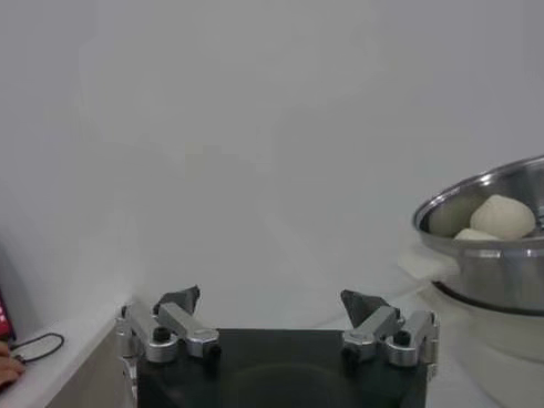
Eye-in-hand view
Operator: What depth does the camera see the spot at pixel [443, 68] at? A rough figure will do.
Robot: I'd estimate 70 cm.
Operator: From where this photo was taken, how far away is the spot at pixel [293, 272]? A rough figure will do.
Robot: Maybe 74 cm.
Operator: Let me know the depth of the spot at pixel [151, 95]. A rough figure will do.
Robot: Roughly 69 cm from the viewpoint.
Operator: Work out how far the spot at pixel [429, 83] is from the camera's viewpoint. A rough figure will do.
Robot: Somewhere near 70 cm.
